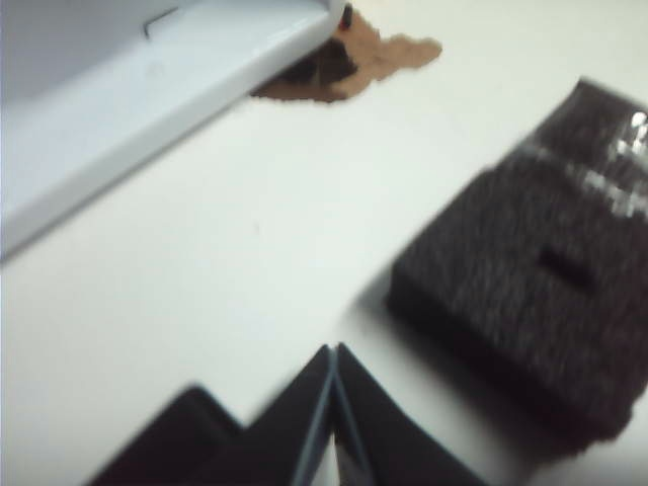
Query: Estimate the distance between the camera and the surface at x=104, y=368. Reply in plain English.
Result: The distance from the camera to the surface at x=104, y=368 comes out to 0.154 meters.
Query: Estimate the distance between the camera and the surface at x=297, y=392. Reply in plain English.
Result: The distance from the camera to the surface at x=297, y=392 comes out to 0.081 meters.
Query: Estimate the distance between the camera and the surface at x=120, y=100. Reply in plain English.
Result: The distance from the camera to the surface at x=120, y=100 comes out to 0.190 meters.
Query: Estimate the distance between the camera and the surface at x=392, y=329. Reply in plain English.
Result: The distance from the camera to the surface at x=392, y=329 comes out to 0.156 meters.
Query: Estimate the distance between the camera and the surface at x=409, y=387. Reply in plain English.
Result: The distance from the camera to the surface at x=409, y=387 comes out to 0.146 meters.
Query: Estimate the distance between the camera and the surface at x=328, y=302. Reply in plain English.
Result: The distance from the camera to the surface at x=328, y=302 comes out to 0.161 meters.
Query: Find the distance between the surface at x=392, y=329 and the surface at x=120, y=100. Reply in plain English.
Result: Taking depth into account, the surface at x=392, y=329 and the surface at x=120, y=100 are 0.143 meters apart.
